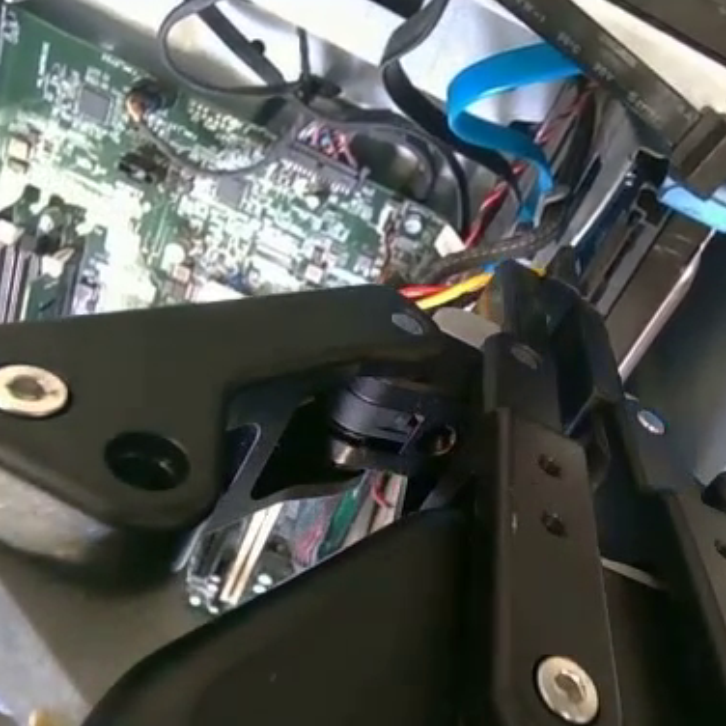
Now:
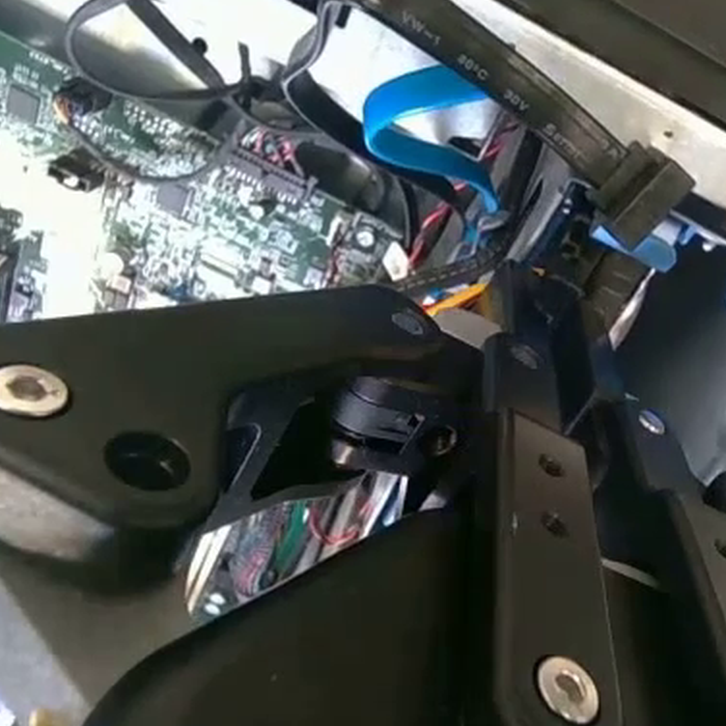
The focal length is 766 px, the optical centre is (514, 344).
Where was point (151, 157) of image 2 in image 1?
[212, 152]
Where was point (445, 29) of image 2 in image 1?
[550, 9]
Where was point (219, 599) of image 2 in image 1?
[266, 580]
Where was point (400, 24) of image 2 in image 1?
[513, 4]
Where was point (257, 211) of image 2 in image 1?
[313, 201]
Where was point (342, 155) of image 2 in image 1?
[391, 146]
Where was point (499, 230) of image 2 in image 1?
[557, 204]
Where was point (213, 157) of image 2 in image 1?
[271, 151]
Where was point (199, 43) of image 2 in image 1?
[258, 44]
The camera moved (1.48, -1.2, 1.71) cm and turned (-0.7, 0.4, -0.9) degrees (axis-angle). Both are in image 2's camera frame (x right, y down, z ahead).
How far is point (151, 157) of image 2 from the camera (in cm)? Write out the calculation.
In image 1: (212, 152)
Lens distortion: small
Corrected for the turn = (212, 152) rotated by (0.7, -0.4, 0.9) degrees = (208, 137)
Disparity in x = 208 - 151 = 57 px
Pixels from centre = 208 - 514 = -306 px
Depth = (focal length × move right - pixels from centre × move ahead) / disparity = (766 × 1.48 - (-306) × 1.71) / 57 = (1133.68 - (-523.26)) / 57 = 1656.94 / 57 = 29.1 cm
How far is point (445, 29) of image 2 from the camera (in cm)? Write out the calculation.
In image 1: (550, 9)
Lens distortion: small
Corrected for the turn = (550, 9) rotated by (0.7, -0.4, 0.9) degrees = (550, -2)
Disparity in x = 550 - 445 = 105 px
Pixels from centre = 550 - 514 = 36 px
Depth = (focal length × move right - pixels from centre × move ahead) / disparity = (766 × 1.48 - 36 × 1.71) / 105 = (1133.68 - 61.56) / 105 = 1072.12 / 105 = 10.2 cm
